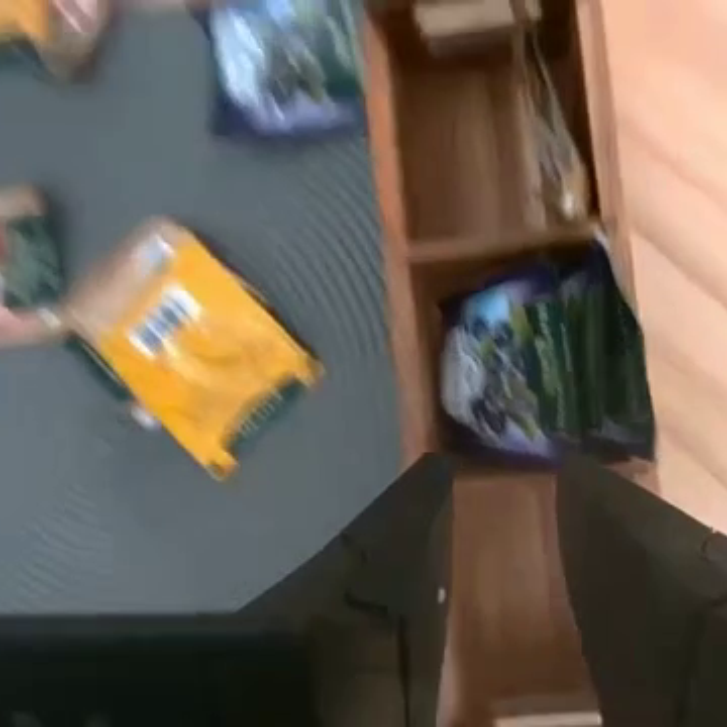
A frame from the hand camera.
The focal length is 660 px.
Operator: Someone wants to drag the yellow packet located at <190, 344> to the paler packet located at <556, 152>. Do they drag it right or left in the picture?
Options: right | left
Robot: right
Operator: Tell me whether the yellow packet located at <190, 344> needs to go down or up in the image to reach the paler packet located at <556, 152>.
Options: down | up
Robot: up
Operator: is the yellow packet located at <190, 344> more than 16 cm across
Options: No | Yes
Robot: No
Operator: If the robot picked up the wooden tray located at <509, 530>, which way would it have to carry it in the image to reach the paler packet located at <556, 152>, down or up?
Options: up | down
Robot: up
Operator: Compared to the wooden tray located at <509, 530>, does the yellow packet located at <190, 344> lie to the left or the right in this wrist-camera image?
Options: left | right
Robot: left
Operator: The yellow packet located at <190, 344> doesn't move. Which way, right or left, does the dark blue-green packet located at <546, 370> need to travel in the image to reach it?
Options: left | right
Robot: left
Operator: Judging by the image, which way, down or up, should the dark blue-green packet located at <546, 370> go to reach the wooden tray located at <509, 530>?
Options: up | down
Robot: down
